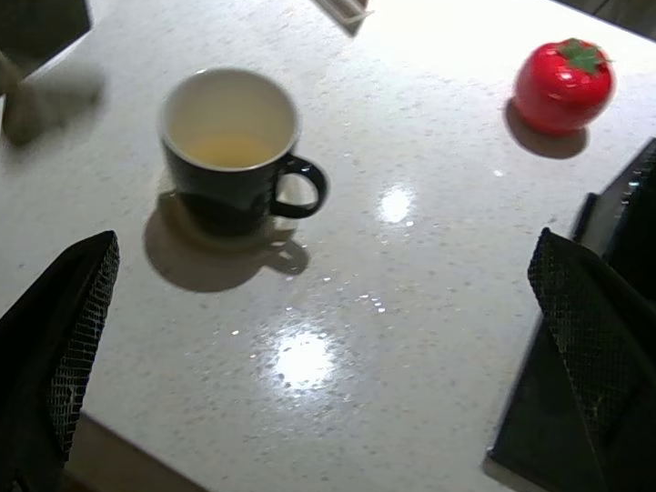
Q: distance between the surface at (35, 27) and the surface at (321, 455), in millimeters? Around 414 mm, point to point.
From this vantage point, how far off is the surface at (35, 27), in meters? About 0.482 m.
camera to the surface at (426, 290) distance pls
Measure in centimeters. That's 44.7 cm.
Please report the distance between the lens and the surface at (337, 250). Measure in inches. It's about 18.0 in away.
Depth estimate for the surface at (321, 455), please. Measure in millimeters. Looks like 374 mm.
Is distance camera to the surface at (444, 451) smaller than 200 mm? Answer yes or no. No
